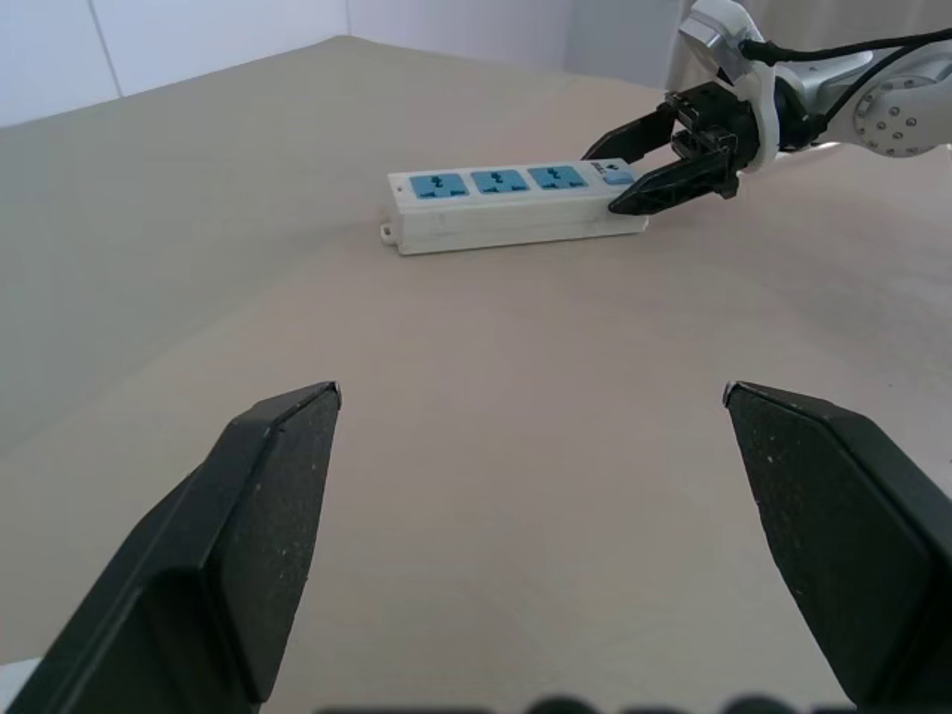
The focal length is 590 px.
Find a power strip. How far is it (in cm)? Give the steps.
Pixel: (461, 208)
Edge pixels: (391, 214), (613, 198)
Apparent size = √((613 − 391)² + (214 − 198)²) = 223 px
Physical size ≈ 14.5 cm
Depth = focal length × physical size / apparent size = 590 × 14.5 / 223 = 38.4 cm
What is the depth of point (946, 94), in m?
0.322
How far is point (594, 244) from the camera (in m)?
0.403
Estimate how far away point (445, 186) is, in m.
0.377
